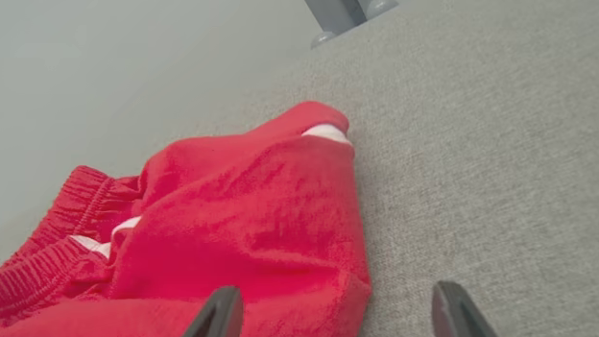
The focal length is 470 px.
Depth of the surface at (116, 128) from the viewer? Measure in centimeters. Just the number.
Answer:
66.9
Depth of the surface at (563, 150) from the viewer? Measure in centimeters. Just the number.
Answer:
14.7
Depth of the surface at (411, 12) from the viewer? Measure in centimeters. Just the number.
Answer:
26.6
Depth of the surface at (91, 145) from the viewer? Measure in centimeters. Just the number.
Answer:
69.0
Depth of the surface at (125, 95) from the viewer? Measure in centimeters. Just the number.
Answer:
63.4
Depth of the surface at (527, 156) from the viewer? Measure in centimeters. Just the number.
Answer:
15.3
